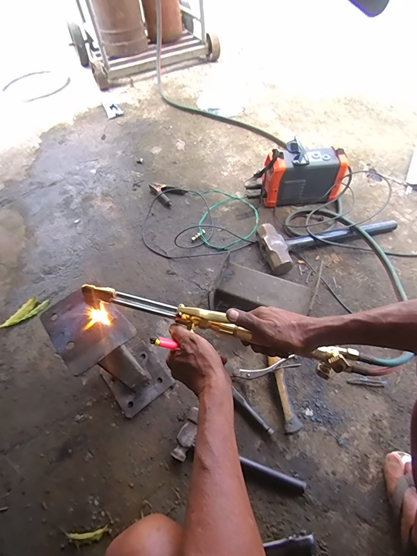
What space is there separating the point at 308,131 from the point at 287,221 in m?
0.577

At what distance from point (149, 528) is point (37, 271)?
2.731 ft

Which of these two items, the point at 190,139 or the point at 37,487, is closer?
the point at 37,487

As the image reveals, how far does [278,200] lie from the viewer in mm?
1012

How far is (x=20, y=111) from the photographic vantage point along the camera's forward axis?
147.9cm

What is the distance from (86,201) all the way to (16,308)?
45.3cm

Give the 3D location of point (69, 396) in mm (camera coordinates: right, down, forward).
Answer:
(-331, 282, 720)

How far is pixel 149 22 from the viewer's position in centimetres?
156.7

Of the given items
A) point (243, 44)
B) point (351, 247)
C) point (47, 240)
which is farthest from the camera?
point (243, 44)

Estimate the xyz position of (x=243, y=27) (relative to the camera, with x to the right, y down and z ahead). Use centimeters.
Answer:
(18.6, -132.3, 159.5)

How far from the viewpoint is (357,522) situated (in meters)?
0.546

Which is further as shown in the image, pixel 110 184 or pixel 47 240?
pixel 110 184

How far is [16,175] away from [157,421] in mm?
1115

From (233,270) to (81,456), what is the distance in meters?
0.540

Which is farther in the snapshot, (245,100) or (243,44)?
(243,44)

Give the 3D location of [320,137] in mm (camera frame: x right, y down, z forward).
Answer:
(462, -581, 1251)

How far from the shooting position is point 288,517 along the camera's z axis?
0.559 meters

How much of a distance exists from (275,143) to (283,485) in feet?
3.789

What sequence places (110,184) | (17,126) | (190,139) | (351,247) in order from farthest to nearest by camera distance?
(17,126) → (190,139) → (110,184) → (351,247)

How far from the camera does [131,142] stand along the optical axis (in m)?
1.292

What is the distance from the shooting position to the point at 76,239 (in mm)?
1008

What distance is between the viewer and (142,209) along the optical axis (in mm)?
1064

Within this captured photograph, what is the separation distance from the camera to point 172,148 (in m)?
1.255
